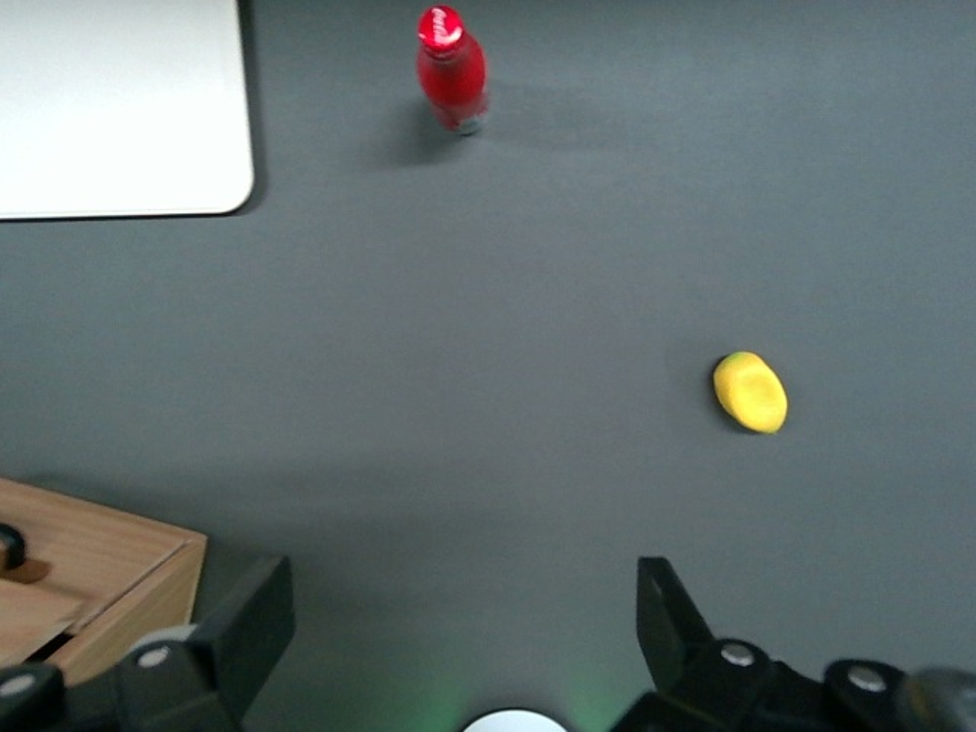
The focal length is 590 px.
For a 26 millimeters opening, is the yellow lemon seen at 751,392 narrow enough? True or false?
False
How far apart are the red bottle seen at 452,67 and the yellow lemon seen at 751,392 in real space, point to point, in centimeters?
39.3
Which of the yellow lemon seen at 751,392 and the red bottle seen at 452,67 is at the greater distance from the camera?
yellow lemon
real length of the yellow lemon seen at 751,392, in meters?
0.083
